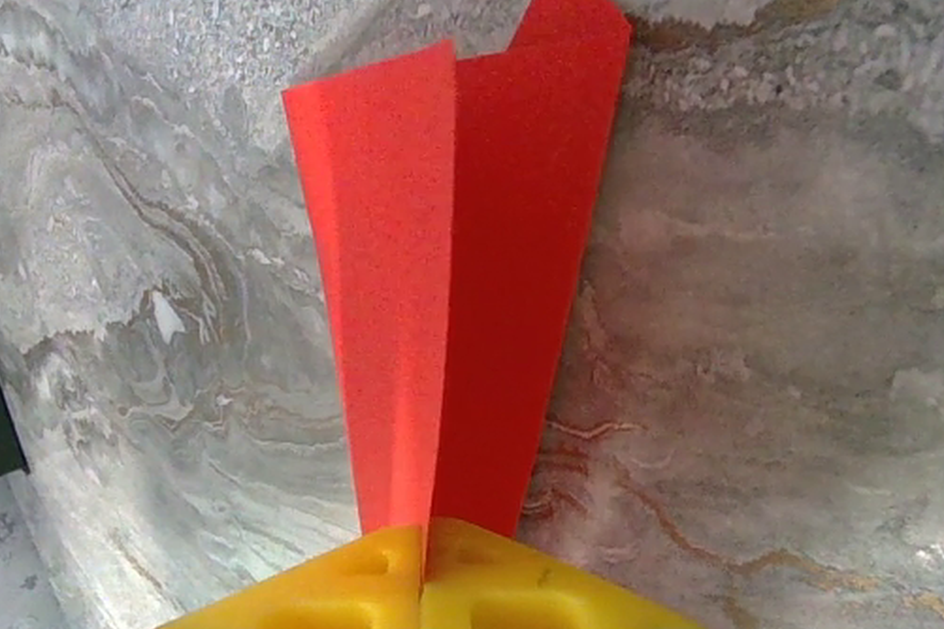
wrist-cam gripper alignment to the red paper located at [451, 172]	0.4 cm right / 4.1 cm up
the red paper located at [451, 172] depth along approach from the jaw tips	3.2 cm
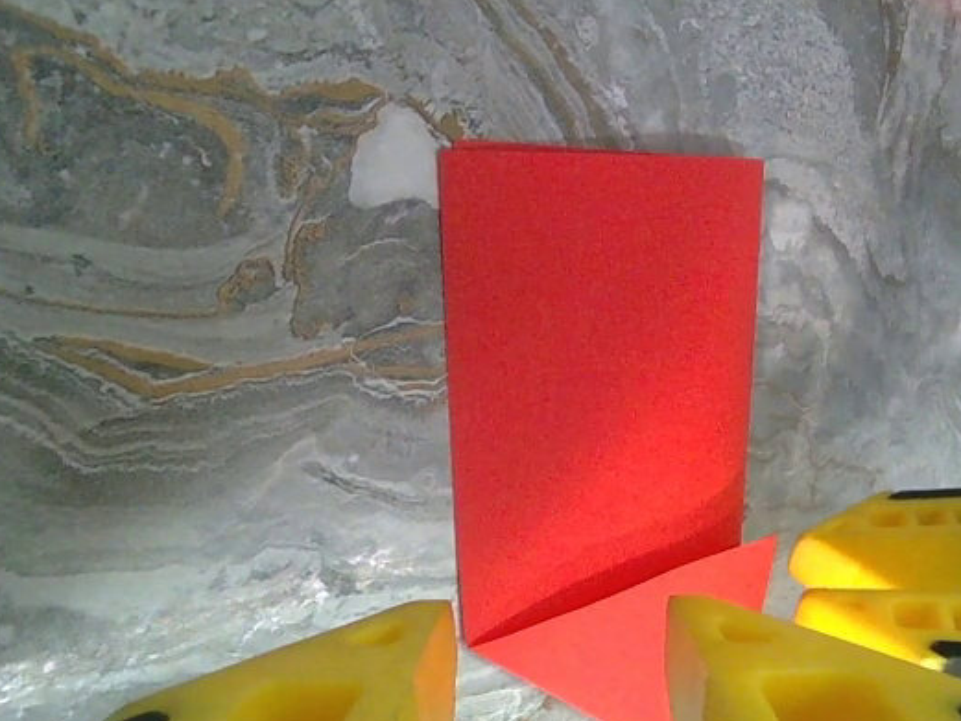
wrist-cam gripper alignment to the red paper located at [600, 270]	1.0 cm right / 2.1 cm up
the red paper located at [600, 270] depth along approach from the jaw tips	8.6 cm
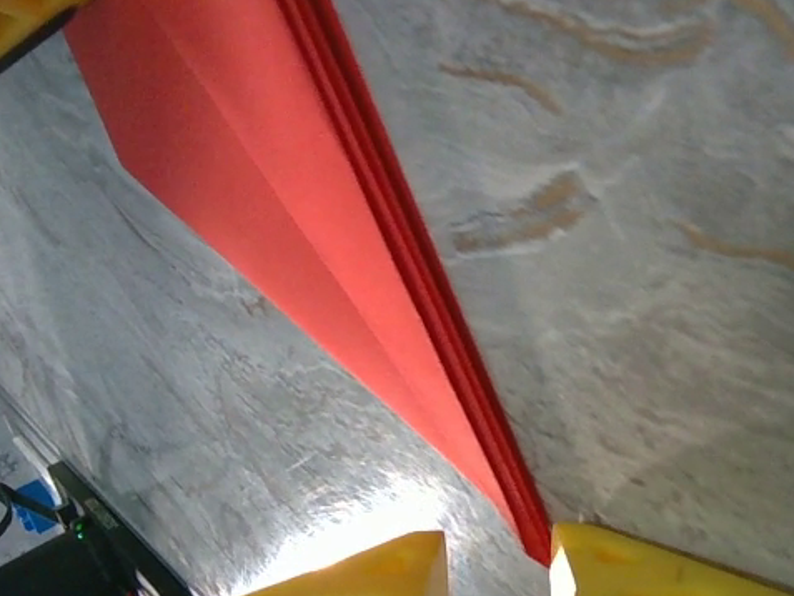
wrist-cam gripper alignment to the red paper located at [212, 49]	4.8 cm left / 6.6 cm up
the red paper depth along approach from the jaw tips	4.8 cm
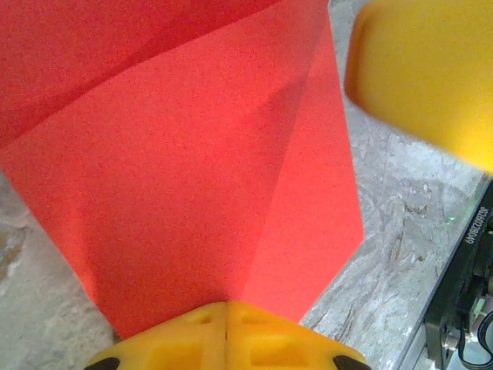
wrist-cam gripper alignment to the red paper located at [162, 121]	1.3 cm left / 5.4 cm up
